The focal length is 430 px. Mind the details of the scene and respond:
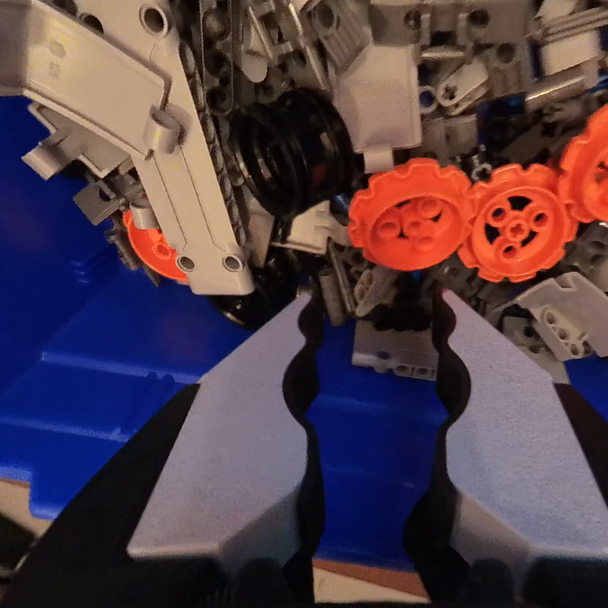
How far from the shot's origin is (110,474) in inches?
3.06

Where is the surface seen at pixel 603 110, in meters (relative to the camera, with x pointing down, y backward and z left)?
(-0.050, -0.104, -0.078)

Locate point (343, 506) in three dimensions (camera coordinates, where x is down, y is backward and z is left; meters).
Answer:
(0.064, -0.131, -0.013)

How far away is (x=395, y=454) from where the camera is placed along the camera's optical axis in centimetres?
14.4

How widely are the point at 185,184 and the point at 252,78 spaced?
0.115ft

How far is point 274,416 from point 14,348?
113mm

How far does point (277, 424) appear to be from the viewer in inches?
3.28

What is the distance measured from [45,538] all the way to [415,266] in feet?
0.367

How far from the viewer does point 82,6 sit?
118mm

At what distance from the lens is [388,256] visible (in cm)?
13.8

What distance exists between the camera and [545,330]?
0.155 m

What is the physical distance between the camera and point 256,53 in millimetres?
126

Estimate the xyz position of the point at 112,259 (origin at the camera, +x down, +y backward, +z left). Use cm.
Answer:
(-1.6, -19.2, 7.4)

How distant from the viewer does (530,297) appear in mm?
152

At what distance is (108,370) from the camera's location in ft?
0.549

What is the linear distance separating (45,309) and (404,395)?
0.131 m
